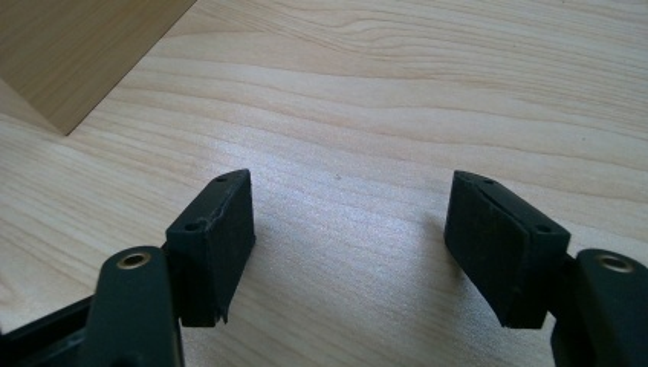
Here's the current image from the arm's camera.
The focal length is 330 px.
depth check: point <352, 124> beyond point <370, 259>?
yes
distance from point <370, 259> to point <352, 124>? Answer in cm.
5.3 centimetres
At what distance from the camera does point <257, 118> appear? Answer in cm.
13.0 centimetres
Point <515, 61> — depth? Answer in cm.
14.6 centimetres
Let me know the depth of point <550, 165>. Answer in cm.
12.0 centimetres
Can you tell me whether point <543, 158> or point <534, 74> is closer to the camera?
point <543, 158>
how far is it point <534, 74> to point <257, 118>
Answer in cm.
12.0 centimetres
